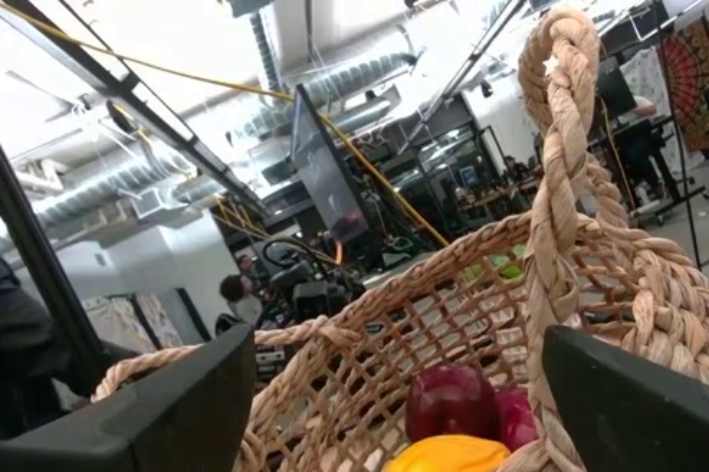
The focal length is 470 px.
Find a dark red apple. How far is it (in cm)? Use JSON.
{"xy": [450, 407], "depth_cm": 34.8}
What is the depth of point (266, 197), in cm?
543.3
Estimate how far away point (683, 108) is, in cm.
432.7
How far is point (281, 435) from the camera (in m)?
0.34
